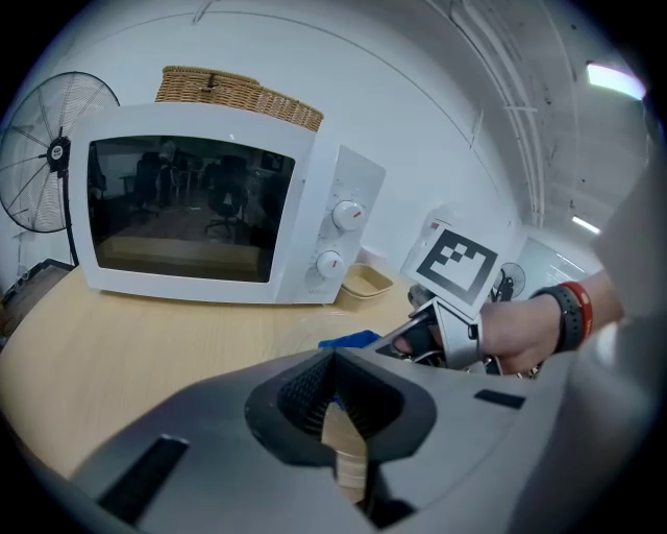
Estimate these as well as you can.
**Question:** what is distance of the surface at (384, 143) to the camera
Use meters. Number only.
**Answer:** 0.964

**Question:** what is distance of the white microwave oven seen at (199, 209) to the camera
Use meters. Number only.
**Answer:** 0.139

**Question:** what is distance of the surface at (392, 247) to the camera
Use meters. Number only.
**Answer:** 1.464

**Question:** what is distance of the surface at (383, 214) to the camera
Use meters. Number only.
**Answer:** 1.253

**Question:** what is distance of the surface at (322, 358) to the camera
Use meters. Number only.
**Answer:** 0.090

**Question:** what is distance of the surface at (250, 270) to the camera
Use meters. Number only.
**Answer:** 0.200

